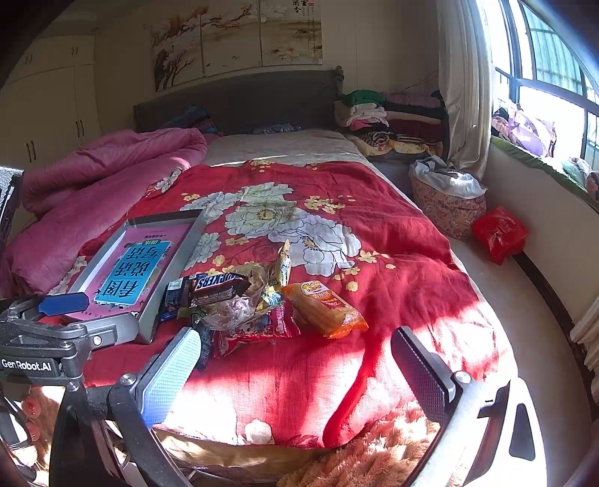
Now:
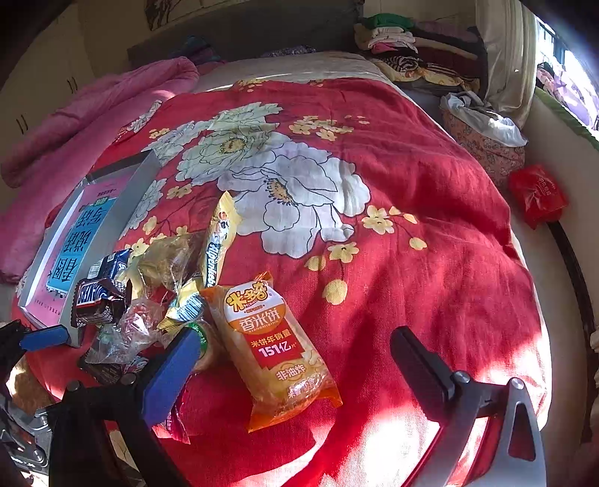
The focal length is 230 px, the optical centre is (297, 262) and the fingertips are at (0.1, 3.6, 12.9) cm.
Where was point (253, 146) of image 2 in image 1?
[283, 216]
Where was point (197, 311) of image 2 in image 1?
[278, 300]
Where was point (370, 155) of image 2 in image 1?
[359, 221]
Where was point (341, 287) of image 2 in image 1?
[354, 284]
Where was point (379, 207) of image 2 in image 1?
[366, 251]
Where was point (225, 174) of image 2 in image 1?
[272, 232]
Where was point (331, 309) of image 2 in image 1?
[352, 293]
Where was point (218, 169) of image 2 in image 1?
[263, 229]
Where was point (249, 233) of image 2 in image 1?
[297, 265]
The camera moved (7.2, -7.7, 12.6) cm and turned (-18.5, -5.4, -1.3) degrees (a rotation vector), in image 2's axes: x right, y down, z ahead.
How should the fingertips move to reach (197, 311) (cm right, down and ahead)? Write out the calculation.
In image 1: (278, 300)
Lens distortion: too large to triangulate
Estimated depth ≈ 14.2 cm
Right of the camera ≈ -6.7 cm
Down from the camera ≈ 3.3 cm
Offset = (right, down, depth) - fingertips = (-6.7, 3.3, 14.2) - (0.1, 3.6, 12.9) = (-6.8, -0.3, 1.3) cm
Between the fingers? no
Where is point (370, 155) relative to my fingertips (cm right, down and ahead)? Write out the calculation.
In image 1: (359, 221)
Lens distortion: too large to triangulate
Estimated depth ≈ 21.3 cm
Right of the camera ≈ 7.7 cm
Down from the camera ≈ -11.1 cm
Offset = (right, down, depth) - fingertips = (7.7, -11.1, 21.3) - (0.1, 3.6, 12.9) = (7.6, -14.7, 8.4) cm
Between the fingers? no
